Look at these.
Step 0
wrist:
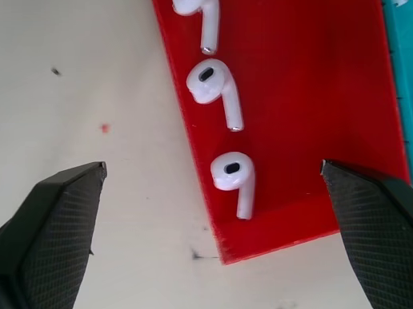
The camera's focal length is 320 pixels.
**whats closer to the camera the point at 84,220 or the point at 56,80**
the point at 84,220

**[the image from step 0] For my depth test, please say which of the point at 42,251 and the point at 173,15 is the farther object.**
the point at 173,15

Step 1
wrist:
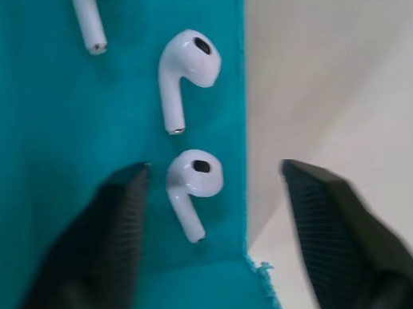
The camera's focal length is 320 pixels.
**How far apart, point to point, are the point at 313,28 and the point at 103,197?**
10.1 cm

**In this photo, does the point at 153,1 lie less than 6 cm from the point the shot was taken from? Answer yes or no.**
no

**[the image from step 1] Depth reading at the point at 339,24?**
12.6 cm

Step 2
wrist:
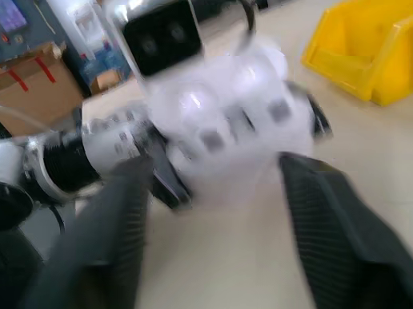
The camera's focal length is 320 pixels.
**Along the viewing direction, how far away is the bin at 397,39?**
26.4 cm

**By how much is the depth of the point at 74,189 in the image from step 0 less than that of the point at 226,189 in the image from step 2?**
4.9 cm

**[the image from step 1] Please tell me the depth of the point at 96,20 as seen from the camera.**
10.0 cm

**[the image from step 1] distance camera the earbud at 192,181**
11.5 cm

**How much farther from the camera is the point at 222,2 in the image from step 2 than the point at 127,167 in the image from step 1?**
9.6 cm

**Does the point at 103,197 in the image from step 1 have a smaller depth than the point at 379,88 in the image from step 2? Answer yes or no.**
yes

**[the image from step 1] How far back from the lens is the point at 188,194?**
12.1 cm

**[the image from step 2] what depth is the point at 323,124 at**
12.8 cm

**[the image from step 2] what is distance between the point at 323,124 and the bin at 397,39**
19.6 cm

